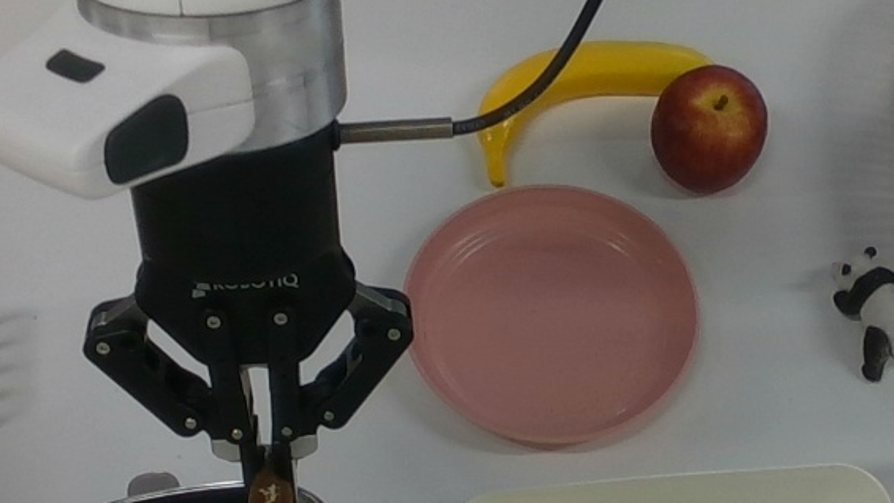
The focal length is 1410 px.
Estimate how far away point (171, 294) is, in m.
0.537
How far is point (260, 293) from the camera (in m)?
0.541
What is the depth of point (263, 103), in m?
0.463
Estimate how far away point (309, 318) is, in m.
0.550
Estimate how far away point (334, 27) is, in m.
0.476
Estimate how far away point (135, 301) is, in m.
0.544
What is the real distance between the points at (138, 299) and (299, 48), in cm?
13.0
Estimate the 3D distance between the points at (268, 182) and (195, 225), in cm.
3.0
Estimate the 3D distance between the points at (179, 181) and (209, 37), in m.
0.058
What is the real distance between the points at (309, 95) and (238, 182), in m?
0.039
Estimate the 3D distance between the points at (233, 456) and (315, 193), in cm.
13.6
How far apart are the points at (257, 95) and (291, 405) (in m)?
0.149
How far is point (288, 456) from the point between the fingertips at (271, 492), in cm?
3.0
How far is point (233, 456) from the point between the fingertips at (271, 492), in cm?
3.0
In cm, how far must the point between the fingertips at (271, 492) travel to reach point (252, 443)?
3.6
